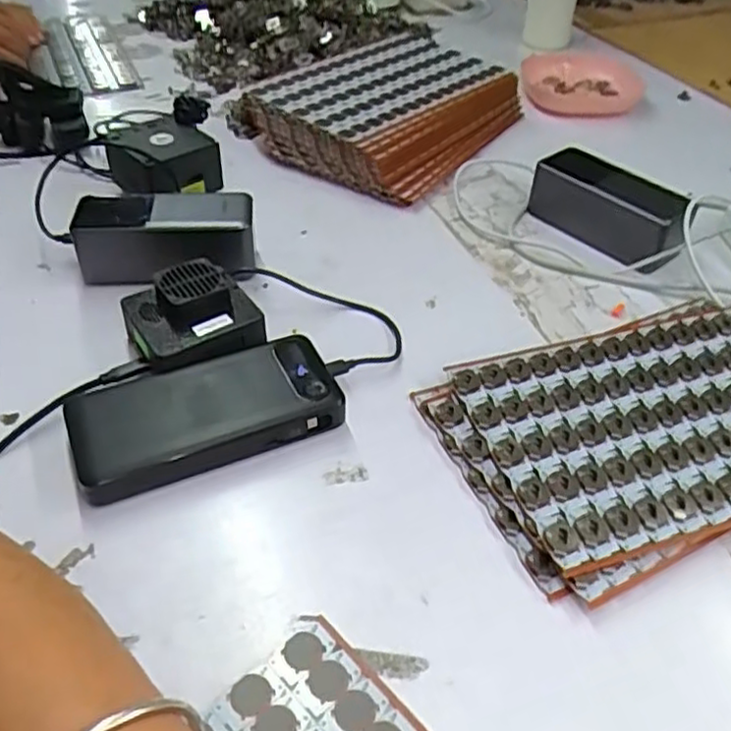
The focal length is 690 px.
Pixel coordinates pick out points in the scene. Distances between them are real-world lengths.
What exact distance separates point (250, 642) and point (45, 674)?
100 millimetres

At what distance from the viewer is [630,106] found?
879mm

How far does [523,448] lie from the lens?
0.410 meters

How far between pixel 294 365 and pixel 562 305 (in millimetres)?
235

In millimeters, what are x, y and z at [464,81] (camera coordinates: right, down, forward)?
(115, -332, 807)

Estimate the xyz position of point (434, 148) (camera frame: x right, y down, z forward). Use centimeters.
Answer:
(7.1, -22.1, 70.6)

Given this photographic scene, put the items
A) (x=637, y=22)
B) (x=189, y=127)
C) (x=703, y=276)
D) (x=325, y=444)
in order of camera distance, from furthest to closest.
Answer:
(x=637, y=22) > (x=189, y=127) > (x=703, y=276) > (x=325, y=444)

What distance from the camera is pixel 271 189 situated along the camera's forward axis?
0.638 metres

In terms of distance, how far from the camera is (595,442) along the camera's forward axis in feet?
1.364

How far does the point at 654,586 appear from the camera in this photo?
0.358 metres

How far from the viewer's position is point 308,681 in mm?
319

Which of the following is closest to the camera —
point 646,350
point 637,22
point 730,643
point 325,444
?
point 730,643

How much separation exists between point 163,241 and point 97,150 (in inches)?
7.28

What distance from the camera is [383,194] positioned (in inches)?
25.91

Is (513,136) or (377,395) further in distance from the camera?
(513,136)

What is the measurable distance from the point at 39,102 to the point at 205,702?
0.598 meters

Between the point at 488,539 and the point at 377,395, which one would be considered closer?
the point at 488,539

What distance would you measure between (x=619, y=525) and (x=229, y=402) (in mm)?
230

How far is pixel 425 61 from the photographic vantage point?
869 millimetres

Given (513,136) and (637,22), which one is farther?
(637,22)

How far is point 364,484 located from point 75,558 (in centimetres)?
16.0

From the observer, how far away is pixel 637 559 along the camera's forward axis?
0.363 meters

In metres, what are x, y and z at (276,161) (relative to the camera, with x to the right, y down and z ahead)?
(-0.091, -0.208, 0.706)
